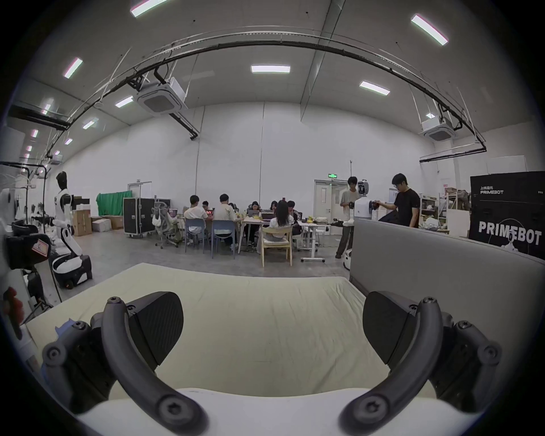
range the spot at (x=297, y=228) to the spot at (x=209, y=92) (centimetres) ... 610
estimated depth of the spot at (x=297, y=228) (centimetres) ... 429
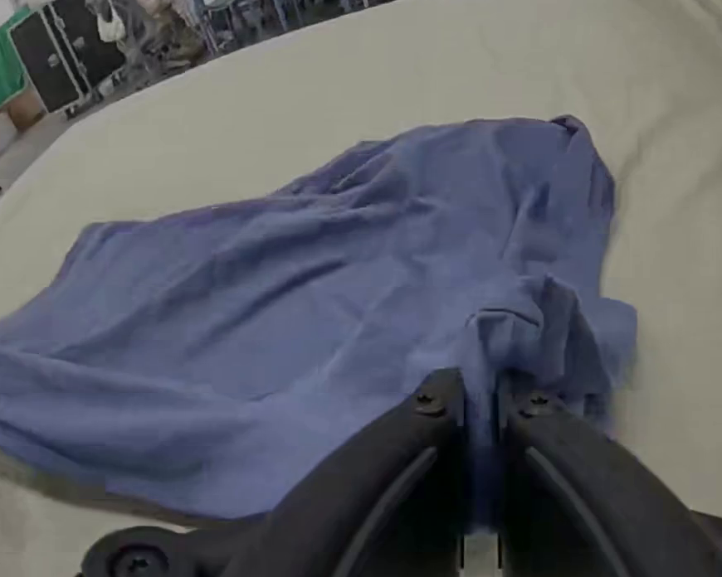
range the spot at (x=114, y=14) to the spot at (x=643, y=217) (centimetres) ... 421
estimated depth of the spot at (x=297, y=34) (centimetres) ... 111
